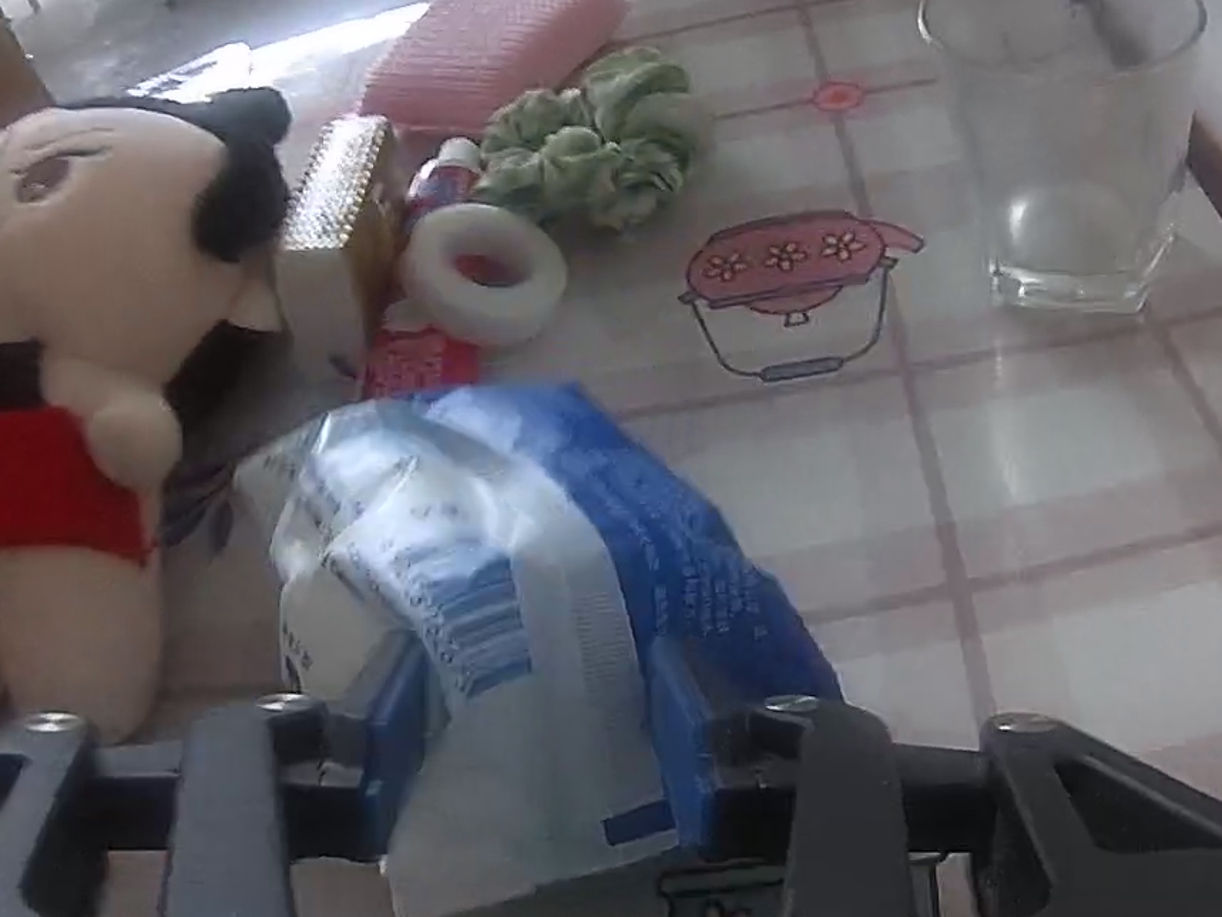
Which one is more in the foreground, the blue-and-white plastic pack or the tape roll? Answer: The blue-and-white plastic pack
Which one is more in the foreground, the pink sponge or the green scrunchie located at (606, 153)? Answer: The green scrunchie
Would you mind estimating how wide the green scrunchie located at (606, 153) is in cm? Answer: ~7.4 cm
